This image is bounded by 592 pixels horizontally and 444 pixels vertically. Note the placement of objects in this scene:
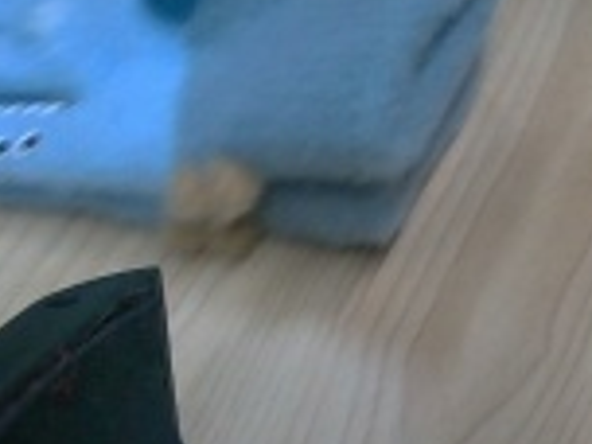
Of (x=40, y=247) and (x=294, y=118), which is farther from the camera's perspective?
(x=40, y=247)

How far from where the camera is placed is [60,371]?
0.077 metres

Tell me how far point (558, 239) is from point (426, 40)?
0.045 meters

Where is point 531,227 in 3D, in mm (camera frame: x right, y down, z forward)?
(46, 1, 160)

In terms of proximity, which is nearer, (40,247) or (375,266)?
(375,266)

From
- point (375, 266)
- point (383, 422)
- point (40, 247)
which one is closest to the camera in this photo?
point (383, 422)

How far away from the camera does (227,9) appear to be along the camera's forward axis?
179 mm

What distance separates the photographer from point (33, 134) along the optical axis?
0.191 m

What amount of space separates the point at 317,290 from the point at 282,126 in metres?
0.031

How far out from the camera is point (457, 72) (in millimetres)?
170

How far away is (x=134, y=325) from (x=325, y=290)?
0.077 meters

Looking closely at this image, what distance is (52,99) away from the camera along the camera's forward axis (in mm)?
198

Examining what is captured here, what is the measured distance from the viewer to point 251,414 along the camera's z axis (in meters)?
0.147

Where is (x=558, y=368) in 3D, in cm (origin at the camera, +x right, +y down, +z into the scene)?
(4.5, 2.5, 13.9)

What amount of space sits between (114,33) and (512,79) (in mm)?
85

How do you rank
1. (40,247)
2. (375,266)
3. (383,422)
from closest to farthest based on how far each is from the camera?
(383,422)
(375,266)
(40,247)

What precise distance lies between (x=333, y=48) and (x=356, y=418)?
0.217 feet

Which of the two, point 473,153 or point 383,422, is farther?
point 473,153

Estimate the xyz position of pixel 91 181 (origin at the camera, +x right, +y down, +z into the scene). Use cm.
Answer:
(-3.9, -0.8, 18.0)

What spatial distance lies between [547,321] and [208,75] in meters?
0.080

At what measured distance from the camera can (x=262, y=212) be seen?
0.165m

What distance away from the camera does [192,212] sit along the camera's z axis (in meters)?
0.162

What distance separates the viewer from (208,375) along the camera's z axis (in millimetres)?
154
